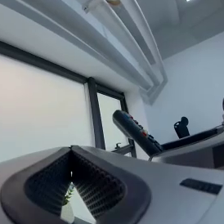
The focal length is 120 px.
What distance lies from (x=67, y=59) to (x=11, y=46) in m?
0.473

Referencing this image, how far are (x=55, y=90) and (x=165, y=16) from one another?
120.53 inches

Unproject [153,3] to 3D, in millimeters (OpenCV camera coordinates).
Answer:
(1017, -2087, 2025)

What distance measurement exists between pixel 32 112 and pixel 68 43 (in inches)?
22.19

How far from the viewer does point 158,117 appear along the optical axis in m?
2.865

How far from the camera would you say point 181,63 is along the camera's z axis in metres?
2.668

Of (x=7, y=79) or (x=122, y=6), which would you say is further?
(x=122, y=6)

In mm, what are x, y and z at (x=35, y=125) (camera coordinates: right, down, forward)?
(-507, 112, 740)

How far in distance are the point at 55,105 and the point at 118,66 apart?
1.040m

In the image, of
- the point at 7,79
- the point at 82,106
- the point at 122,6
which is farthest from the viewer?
the point at 122,6

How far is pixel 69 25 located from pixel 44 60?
36.7cm

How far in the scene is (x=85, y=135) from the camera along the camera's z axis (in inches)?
47.14

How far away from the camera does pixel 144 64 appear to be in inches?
71.36

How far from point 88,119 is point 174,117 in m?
2.117

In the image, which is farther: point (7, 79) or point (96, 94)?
point (96, 94)

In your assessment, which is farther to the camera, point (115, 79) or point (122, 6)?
point (122, 6)

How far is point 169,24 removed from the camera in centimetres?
270.0

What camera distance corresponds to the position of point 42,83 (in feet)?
2.814

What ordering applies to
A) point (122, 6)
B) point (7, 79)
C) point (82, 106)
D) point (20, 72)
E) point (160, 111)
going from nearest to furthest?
point (7, 79)
point (20, 72)
point (82, 106)
point (122, 6)
point (160, 111)

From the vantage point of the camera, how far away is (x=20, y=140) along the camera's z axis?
62.1cm

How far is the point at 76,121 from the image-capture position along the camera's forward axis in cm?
112.6

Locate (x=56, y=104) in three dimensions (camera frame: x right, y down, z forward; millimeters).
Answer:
(-449, -55, 952)

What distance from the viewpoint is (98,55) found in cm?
112.2
